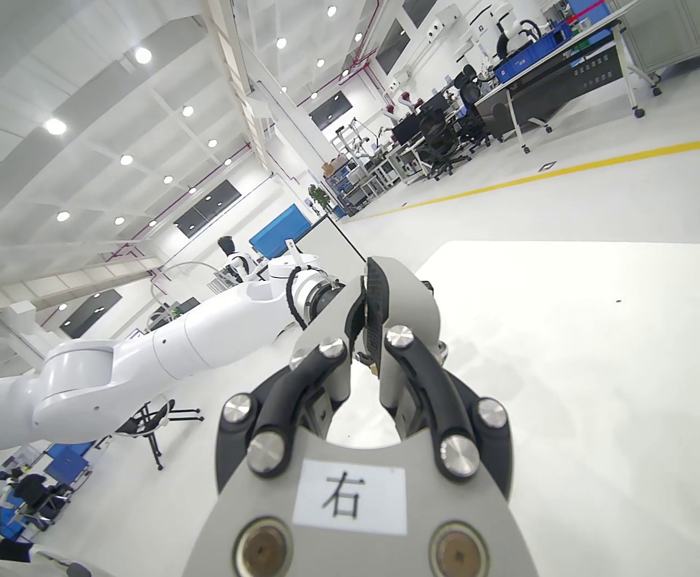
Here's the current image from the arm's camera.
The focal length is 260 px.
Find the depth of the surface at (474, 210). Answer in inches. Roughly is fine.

The camera is 104 inches from the surface at (474, 210).

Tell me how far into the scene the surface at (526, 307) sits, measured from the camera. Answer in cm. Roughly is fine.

Roughly 36 centimeters from the viewpoint.

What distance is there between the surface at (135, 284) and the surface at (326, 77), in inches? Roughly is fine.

approx 269 inches

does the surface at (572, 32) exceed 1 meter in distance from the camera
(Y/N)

Y

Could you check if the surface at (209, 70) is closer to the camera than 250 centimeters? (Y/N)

N

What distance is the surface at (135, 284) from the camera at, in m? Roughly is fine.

I'd say 5.82 meters.

